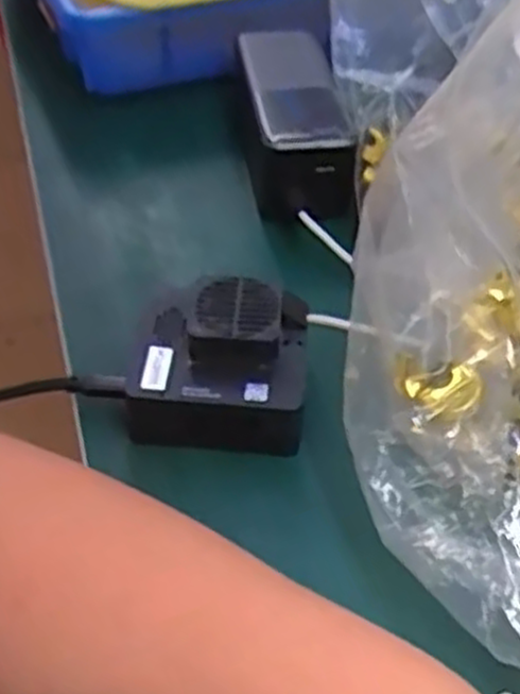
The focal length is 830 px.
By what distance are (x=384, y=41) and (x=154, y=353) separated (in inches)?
10.66

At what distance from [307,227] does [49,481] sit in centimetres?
24.5

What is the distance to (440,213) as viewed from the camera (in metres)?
0.361

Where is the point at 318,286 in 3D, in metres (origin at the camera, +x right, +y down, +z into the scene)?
(0.032, -0.032, 0.459)

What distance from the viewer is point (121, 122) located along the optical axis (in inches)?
22.02

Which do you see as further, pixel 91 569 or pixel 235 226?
pixel 235 226

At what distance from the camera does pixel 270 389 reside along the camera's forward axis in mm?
362

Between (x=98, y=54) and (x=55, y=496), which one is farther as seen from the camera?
(x=98, y=54)

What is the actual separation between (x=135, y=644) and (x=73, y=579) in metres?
0.029

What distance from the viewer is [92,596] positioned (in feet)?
0.801

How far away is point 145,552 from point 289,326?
0.152 m

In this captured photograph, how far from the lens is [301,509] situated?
38.0cm

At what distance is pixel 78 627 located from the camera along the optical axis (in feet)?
0.788

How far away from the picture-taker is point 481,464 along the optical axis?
31.3 cm

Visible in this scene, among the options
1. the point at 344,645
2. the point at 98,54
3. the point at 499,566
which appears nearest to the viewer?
the point at 344,645

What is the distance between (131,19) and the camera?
54.7cm

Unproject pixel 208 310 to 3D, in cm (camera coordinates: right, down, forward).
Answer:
(-2.3, -1.5, 37.5)

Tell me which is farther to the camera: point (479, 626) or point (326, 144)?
point (326, 144)

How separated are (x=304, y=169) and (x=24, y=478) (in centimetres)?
26.6

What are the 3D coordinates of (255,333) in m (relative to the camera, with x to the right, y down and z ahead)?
(-0.002, -0.005, 0.366)

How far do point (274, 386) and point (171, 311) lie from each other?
0.212 feet

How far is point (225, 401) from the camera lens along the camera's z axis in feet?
1.164

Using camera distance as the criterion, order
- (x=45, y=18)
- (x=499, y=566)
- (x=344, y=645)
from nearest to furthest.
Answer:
(x=344, y=645) → (x=499, y=566) → (x=45, y=18)
